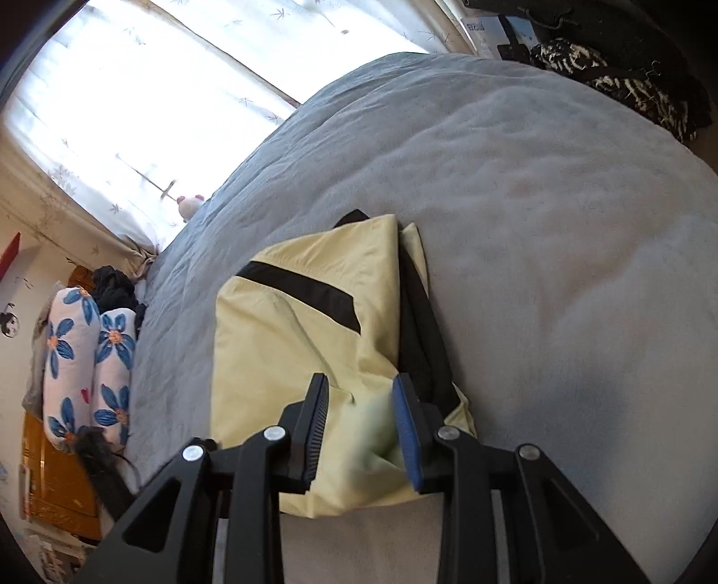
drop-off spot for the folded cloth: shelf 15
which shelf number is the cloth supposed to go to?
it should go to shelf 15.
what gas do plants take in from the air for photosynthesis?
carbon dioxide
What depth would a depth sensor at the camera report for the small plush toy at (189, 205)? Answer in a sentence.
The z-distance from the camera to the small plush toy at (189, 205) is 1.121 m.
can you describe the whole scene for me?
a gripper with two black jaws reaches toward a folded yellow and black cloth item on a bed with a grey cover. bright light comes through patterned curtains behind the bed, and a small pale plush toy sits near them. off to the left are pillows with big blue flowers on them.
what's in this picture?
a black two-jawed gripper is over a folded pale yellow and black piece of fabric lying on a grey bed.
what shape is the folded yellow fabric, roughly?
it's roughly a rectangle with uneven edges.
